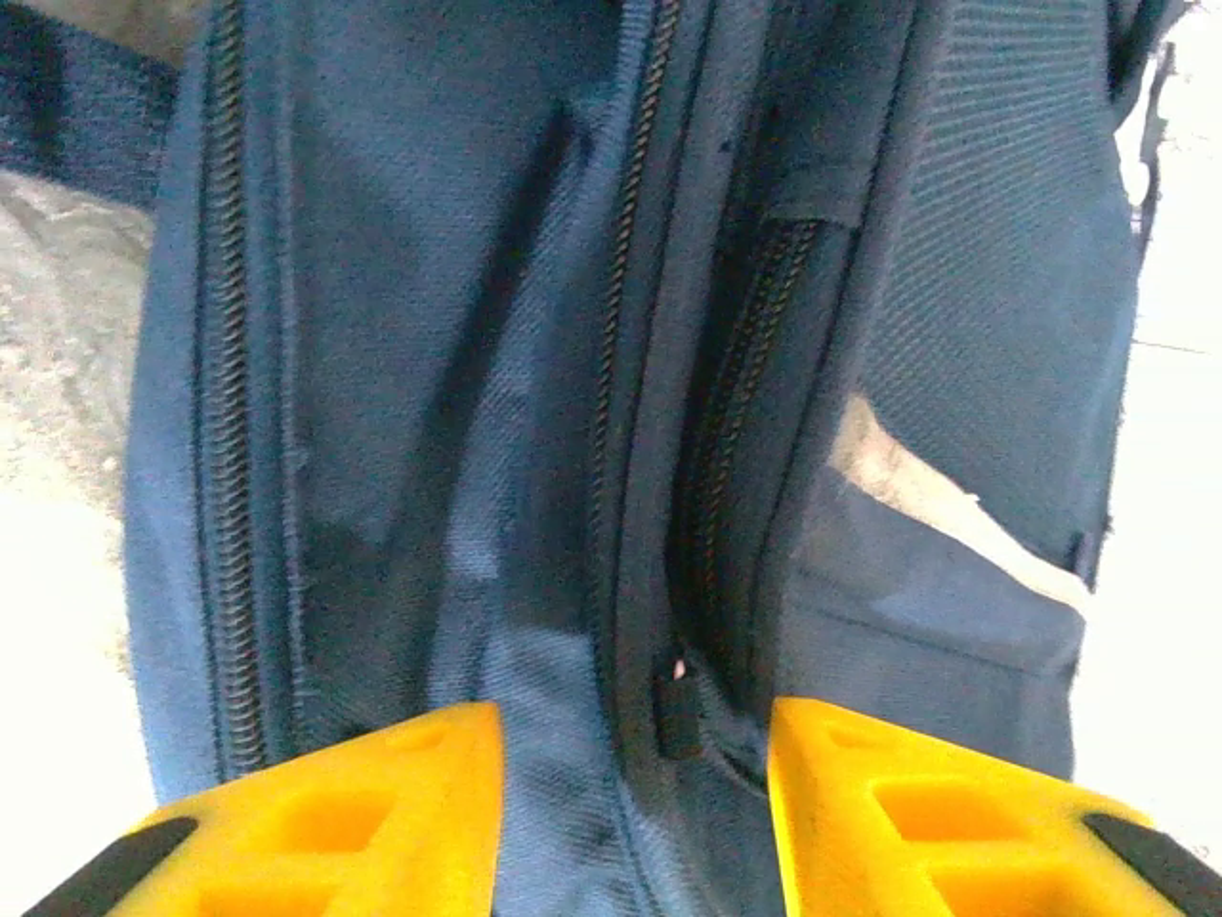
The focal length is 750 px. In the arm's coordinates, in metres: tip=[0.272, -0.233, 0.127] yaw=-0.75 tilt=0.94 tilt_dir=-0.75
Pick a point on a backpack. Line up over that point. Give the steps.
Backpack: at (795, 396)
Spot straight below the gripper: (536, 687)
Gap right in the image ≈ 0.029 m
Gap up in the image ≈ 0.038 m
Image right, in the arm's axes = (cos(yaw), sin(yaw)) = (cos(-0.75), sin(-0.75)) = (0.732, -0.682)
Image up, in the arm's axes = (-sin(yaw), cos(yaw)) = (0.682, 0.732)
Move = gap right × image right + gap up × image up = 0.029 × (0.732, -0.682) + 0.038 × (0.682, 0.732) = (0.047, 0.008) m
Goal = tip + move = (0.272, -0.233) + (0.047, 0.008) = (0.319, -0.225) m
Length of the move = √(0.047² + 0.008²) = 0.048 m
Lined up before moving (within 0.02 m)? 0.048 ≥ 0.02, so no
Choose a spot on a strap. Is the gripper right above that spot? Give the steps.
Strap: at (86, 106)
Spot straight below the gripper: (536, 687)
Gap right in the image ≈ -0.001 m
Gap up in the image ≈ 0.071 m
Image right, in the arm's axes = (cos(yaw), sin(yaw)) = (cos(-0.75), sin(-0.75)) = (0.732, -0.682)
Image up, in the arm's axes = (-sin(yaw), cos(yaw)) = (0.682, 0.732)
Move = gap right × image right + gap up × image up = -0.001 × (0.732, -0.682) + 0.071 × (0.682, 0.732) = (0.048, 0.053) m
Goal = tip + move = (0.272, -0.233) + (0.048, 0.053) = (0.320, -0.180) m
Length of the move = √(0.048² + 0.053²) = 0.072 m
Lined up (within 0.02 m)? 0.072 ≥ 0.02, so no
